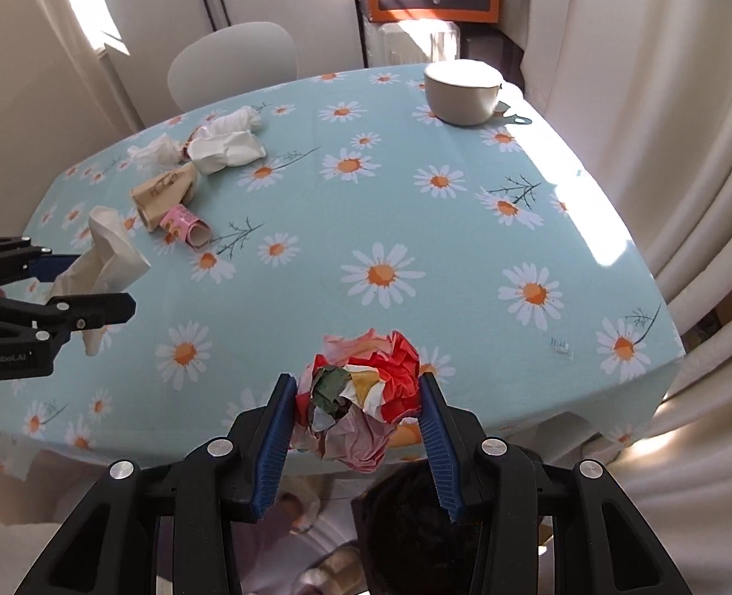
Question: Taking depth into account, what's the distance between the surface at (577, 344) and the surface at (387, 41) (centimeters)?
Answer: Approx. 102.4 cm

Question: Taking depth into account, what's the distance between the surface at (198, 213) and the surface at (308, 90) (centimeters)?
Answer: Approx. 30.4 cm

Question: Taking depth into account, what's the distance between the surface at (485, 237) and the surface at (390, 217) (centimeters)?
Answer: Approx. 9.2 cm

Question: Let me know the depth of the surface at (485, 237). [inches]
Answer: Approx. 11.7 in

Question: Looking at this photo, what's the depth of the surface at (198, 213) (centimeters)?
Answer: Approx. 35.6 cm

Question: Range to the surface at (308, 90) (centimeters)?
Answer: Approx. 49.4 cm

